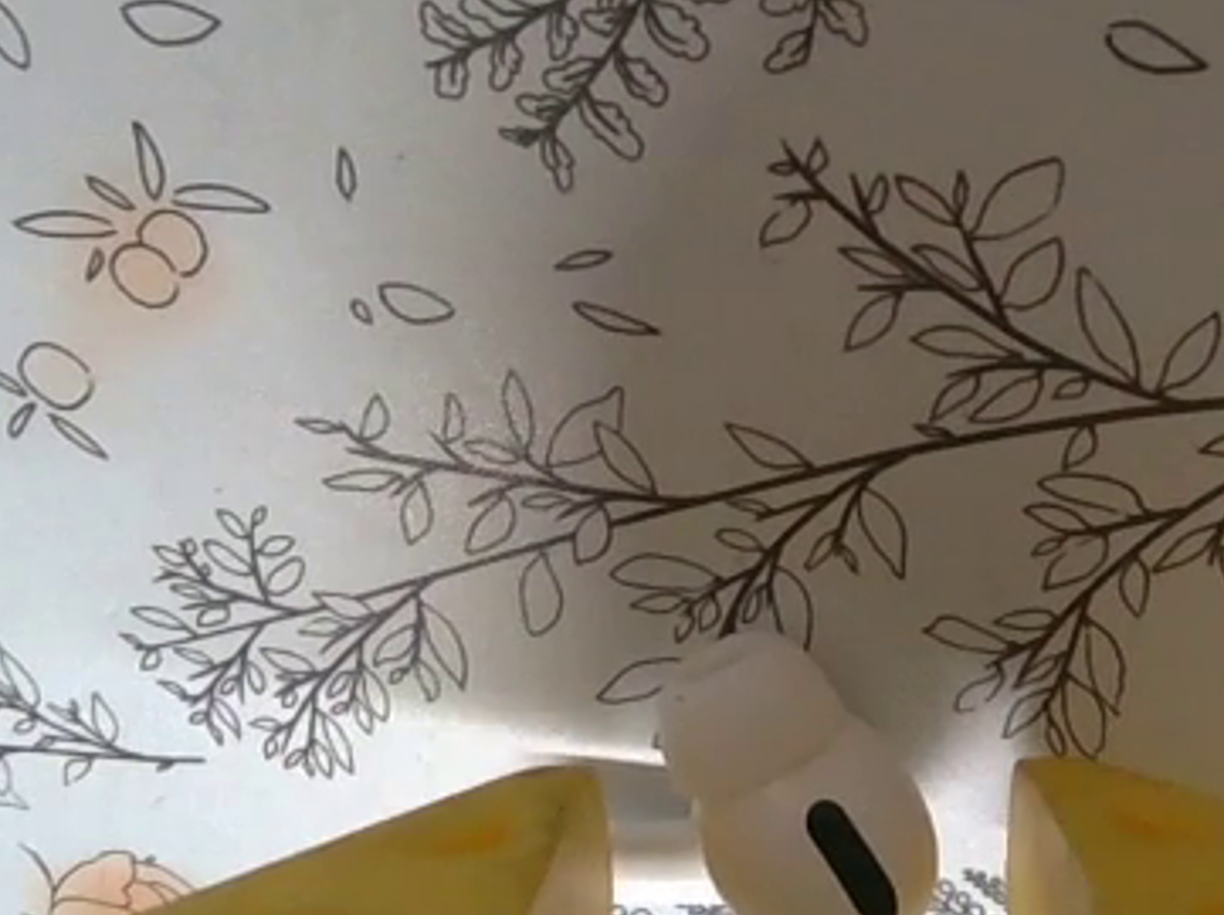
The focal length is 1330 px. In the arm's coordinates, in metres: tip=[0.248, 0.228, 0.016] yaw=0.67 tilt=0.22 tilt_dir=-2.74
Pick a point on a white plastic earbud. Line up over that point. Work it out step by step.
White plastic earbud: pixel (808, 811)
Going straight down, the gripper lands at: (809, 821)
Gap right in the picture ≈ 0.000 m
Gap up in the picture ≈ 0.005 m
Picture right, in the arm's axes = (cos(yaw), sin(yaw)) = (cos(0.67), sin(0.67)) = (0.784, 0.621)
Picture up, in the arm's axes = (-sin(yaw), cos(yaw)) = (-0.621, 0.784)
Move = gap right * picture right + gap up * picture up = 0.000 * (0.784, 0.621) + 0.005 * (-0.621, 0.784) = (-0.003, 0.004) m
New position = tip + move = (0.248, 0.228) + (-0.003, 0.004) = (0.245, 0.232) m
Length of the move = sqrt((-0.003)^2 + 0.004^2) = 0.005 m
Lined up before moving (within 0.02 m)? 0.005 < 0.02, so yes
